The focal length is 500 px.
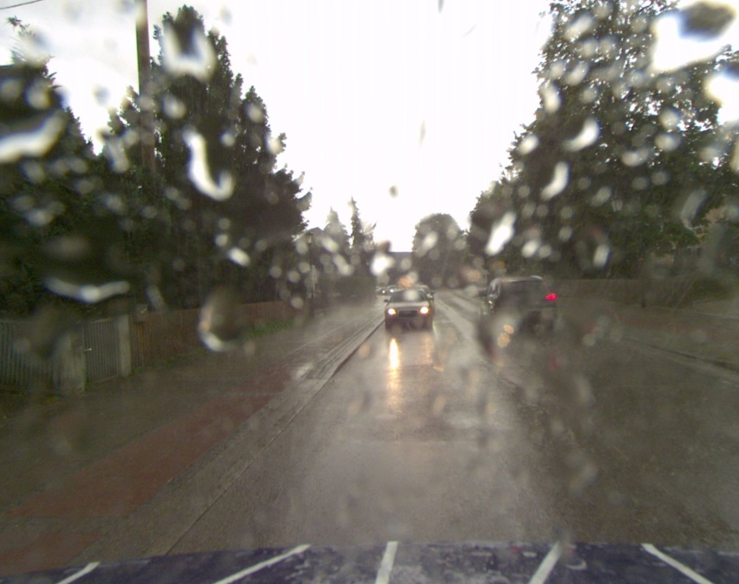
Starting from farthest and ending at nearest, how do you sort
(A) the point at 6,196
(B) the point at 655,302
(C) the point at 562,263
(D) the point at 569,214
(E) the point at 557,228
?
1. (C) the point at 562,263
2. (E) the point at 557,228
3. (D) the point at 569,214
4. (B) the point at 655,302
5. (A) the point at 6,196

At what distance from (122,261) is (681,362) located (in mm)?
10330

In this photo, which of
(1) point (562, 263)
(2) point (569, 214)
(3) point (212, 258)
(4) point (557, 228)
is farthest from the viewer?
(1) point (562, 263)

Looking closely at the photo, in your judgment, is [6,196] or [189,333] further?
[189,333]

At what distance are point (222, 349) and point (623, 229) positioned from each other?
1847 centimetres

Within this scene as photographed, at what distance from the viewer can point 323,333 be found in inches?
678

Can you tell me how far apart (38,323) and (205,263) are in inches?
237

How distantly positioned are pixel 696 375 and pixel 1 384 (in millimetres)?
11079

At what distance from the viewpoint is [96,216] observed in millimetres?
8148

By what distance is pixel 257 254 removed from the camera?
16.9 m

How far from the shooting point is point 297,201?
17.9m

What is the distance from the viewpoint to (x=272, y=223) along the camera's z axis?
17134 mm

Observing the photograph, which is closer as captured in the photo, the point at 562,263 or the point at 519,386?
the point at 519,386

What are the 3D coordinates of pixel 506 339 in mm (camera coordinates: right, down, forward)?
(3771, 1282, 13386)

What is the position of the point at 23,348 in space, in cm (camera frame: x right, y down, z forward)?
(-493, 80, 737)

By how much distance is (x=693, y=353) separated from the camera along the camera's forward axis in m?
9.46

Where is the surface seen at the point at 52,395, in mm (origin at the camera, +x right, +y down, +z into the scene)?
(-4475, 1469, 7286)

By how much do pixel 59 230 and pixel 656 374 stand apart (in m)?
9.76

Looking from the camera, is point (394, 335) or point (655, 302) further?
point (655, 302)

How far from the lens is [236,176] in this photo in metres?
14.6

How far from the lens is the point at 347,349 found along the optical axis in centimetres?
1249

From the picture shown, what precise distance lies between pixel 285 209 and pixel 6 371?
10.9 m

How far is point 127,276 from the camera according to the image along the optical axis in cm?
891
